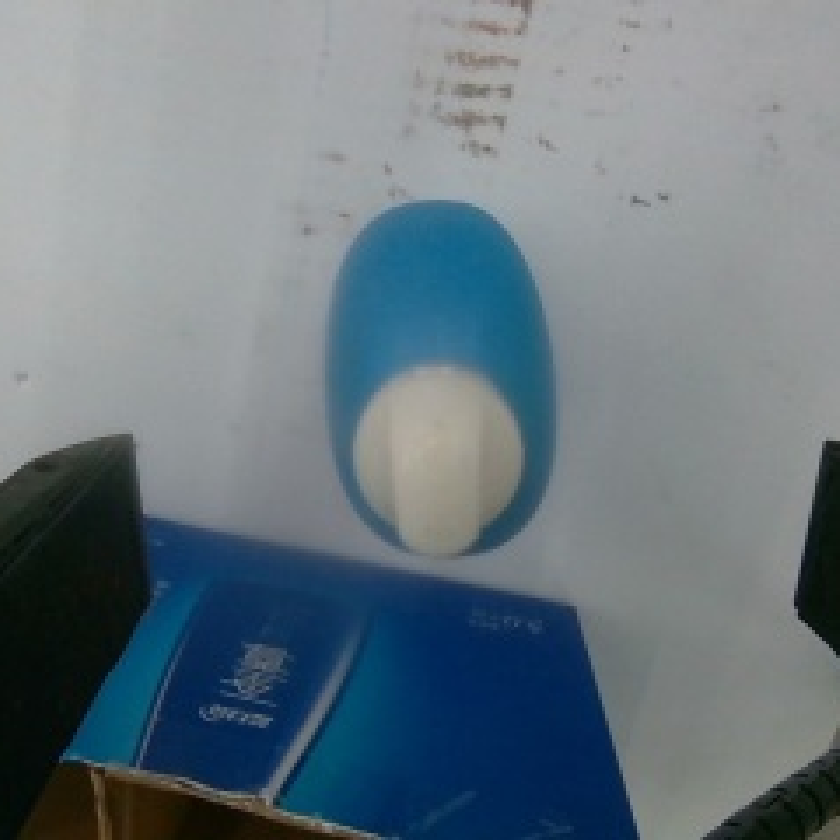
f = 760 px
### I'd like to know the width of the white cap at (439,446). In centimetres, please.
approx. 3.3 centimetres

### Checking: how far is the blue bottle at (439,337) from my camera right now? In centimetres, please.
approx. 15.6 centimetres

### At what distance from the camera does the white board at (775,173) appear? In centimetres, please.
approx. 30.6 centimetres

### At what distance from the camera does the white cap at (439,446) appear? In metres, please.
approx. 0.140 metres

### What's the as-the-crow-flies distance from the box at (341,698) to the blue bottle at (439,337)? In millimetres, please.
approx. 149 millimetres

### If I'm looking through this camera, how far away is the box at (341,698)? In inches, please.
approx. 10.0 inches

